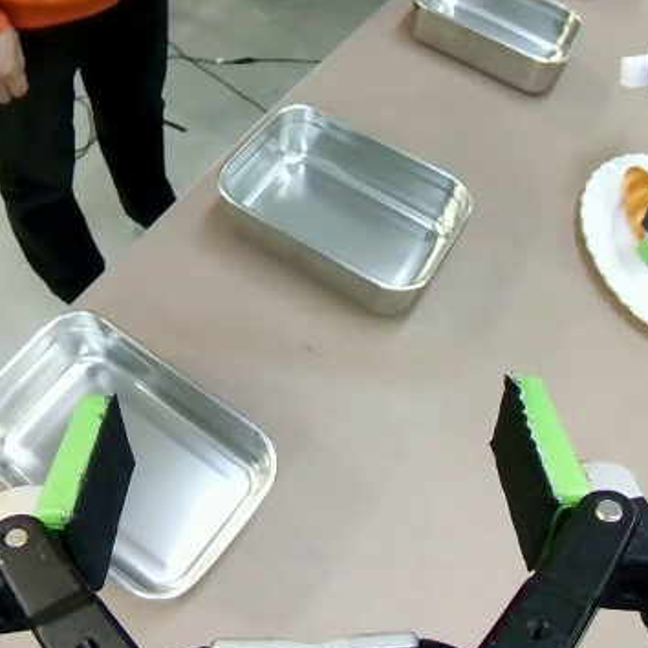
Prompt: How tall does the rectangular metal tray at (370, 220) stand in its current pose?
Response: 52 mm.

